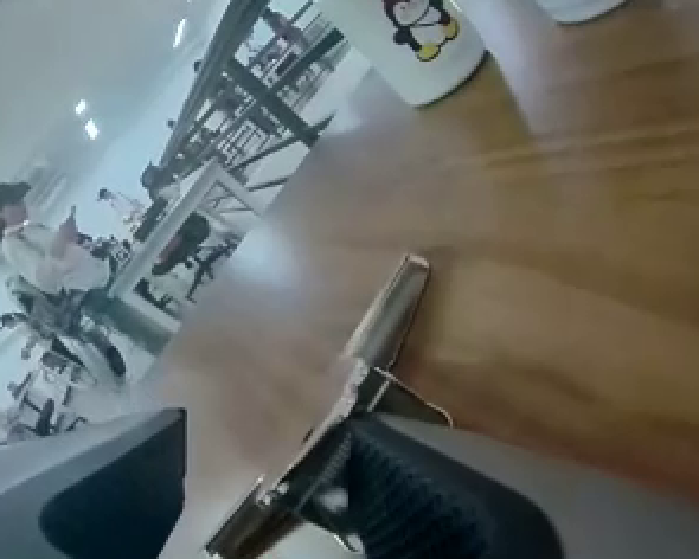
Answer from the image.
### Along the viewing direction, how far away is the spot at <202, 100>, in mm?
1285 mm

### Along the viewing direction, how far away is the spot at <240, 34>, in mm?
780 mm

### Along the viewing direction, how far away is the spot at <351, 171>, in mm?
311 mm

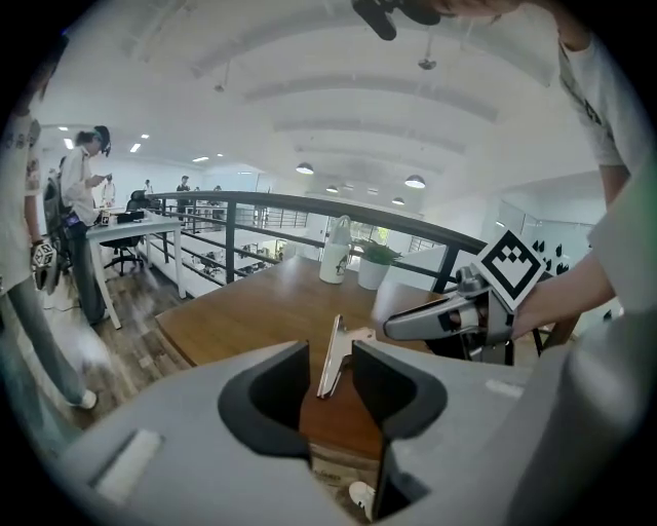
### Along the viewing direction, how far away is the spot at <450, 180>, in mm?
3421 mm

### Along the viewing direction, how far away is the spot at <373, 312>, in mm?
376 mm

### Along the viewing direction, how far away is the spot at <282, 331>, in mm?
258 mm

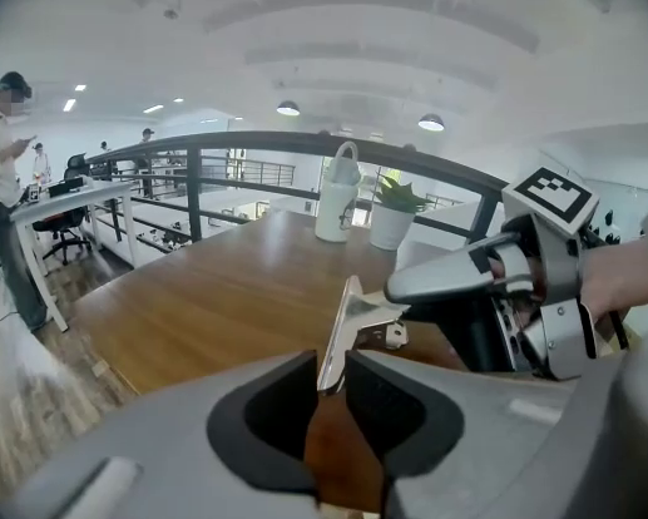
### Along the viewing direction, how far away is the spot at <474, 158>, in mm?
3282 mm

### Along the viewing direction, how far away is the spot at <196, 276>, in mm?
229 mm

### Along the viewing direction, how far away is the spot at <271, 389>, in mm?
73 mm

